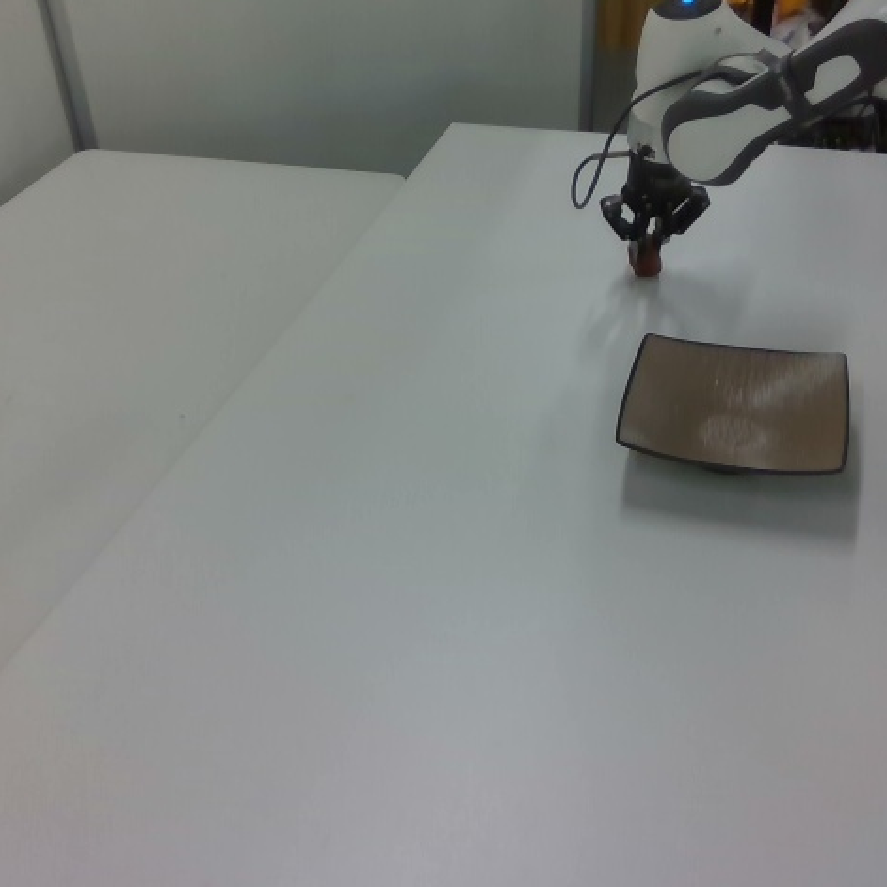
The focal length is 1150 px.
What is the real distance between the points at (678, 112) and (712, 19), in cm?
10.9
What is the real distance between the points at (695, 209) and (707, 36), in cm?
26.7
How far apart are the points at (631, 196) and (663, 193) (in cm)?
4.7
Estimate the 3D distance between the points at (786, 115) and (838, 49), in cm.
7.9
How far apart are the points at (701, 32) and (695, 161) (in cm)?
13.8
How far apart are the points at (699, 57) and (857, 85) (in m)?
0.204
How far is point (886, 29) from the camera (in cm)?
100.7
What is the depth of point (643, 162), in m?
1.332
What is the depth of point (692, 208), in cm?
141.3
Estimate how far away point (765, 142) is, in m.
1.122
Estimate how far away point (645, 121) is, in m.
1.285
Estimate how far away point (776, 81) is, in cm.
107.7
